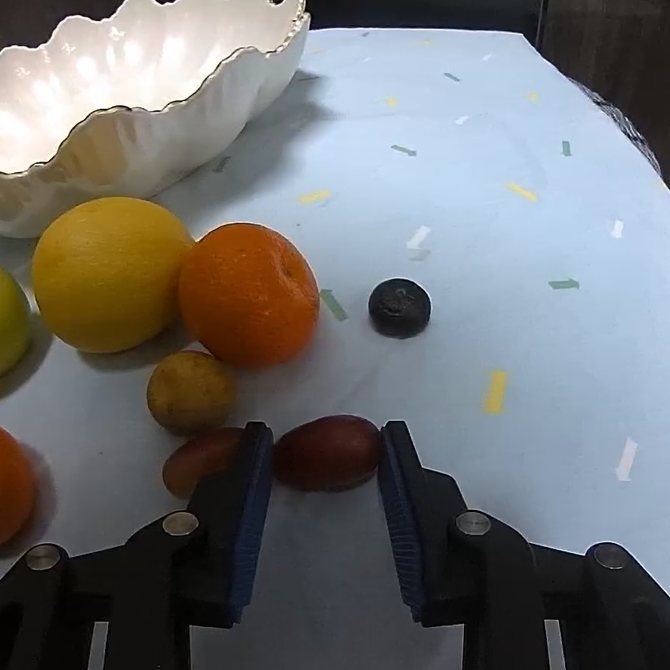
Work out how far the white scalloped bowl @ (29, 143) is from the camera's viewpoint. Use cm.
About 27.9 cm
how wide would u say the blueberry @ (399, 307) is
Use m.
About 0.021 m
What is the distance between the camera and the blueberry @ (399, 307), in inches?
About 6.0 in
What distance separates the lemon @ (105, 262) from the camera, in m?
About 0.132 m
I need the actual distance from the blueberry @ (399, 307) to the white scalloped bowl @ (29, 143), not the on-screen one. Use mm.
About 301 mm
